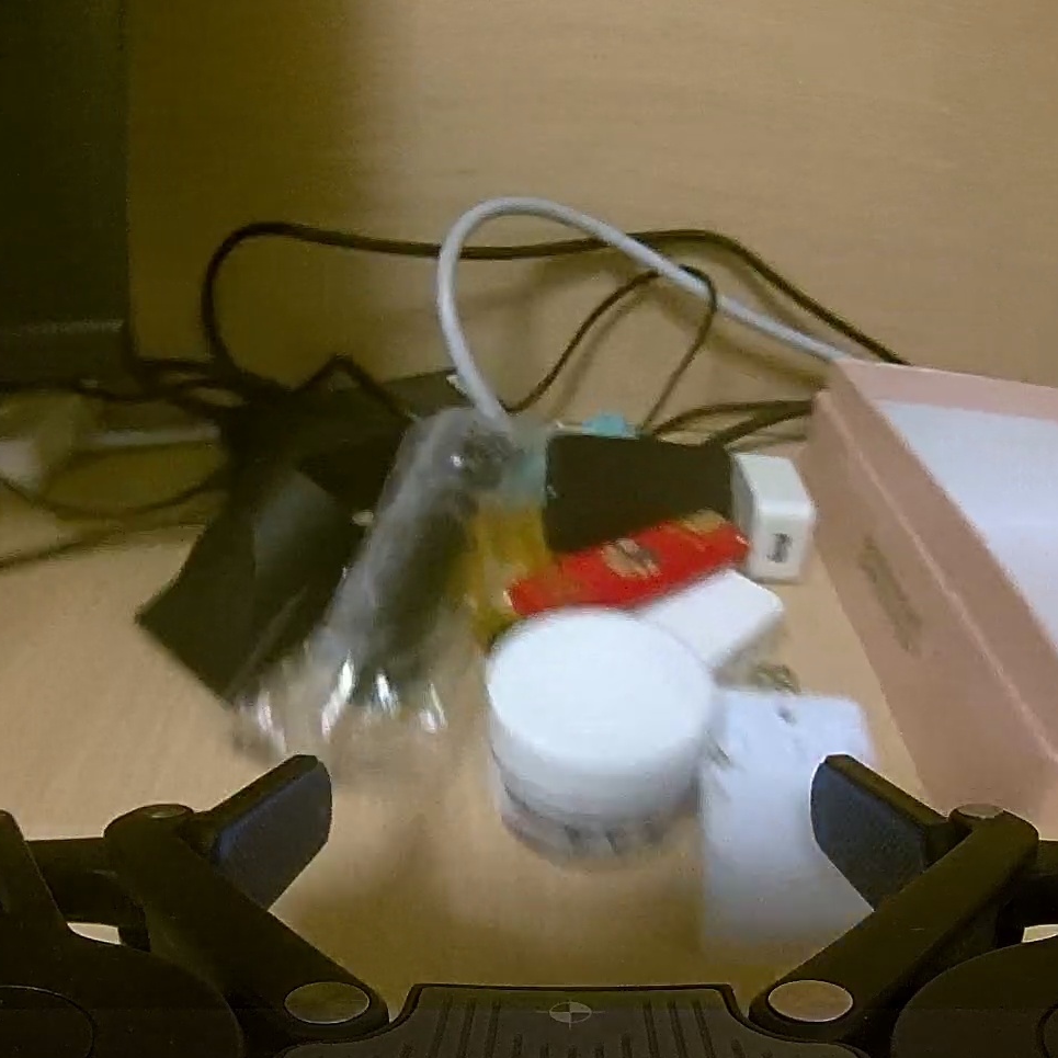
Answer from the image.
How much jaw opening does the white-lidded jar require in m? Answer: ~0.051 m
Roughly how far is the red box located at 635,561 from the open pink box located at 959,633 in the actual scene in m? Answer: ~0.096 m
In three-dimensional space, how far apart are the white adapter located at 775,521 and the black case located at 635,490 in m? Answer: ~0.051 m
